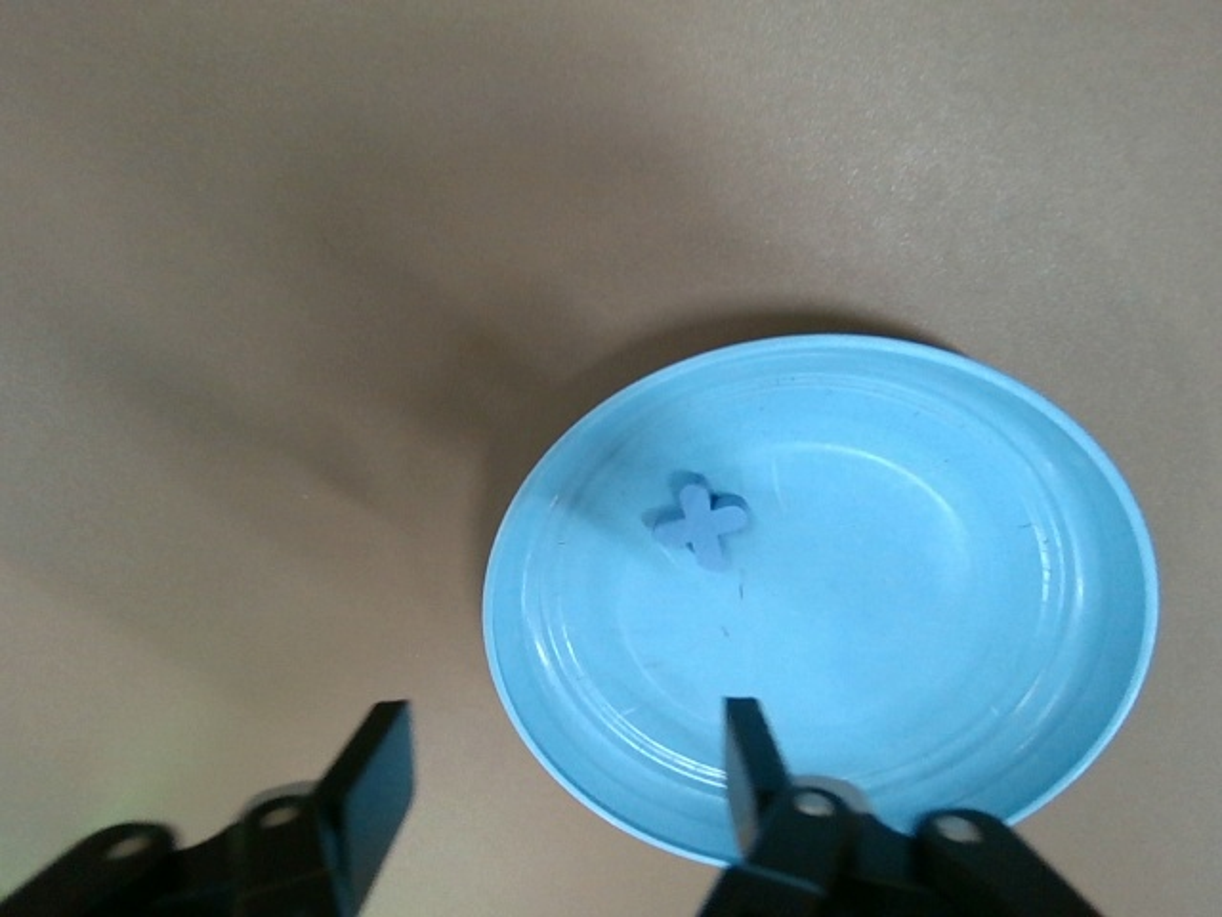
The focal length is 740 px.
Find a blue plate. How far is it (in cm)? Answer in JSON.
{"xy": [993, 629], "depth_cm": 23.7}
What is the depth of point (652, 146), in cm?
19.4
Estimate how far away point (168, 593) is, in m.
0.27
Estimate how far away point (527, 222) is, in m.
0.20
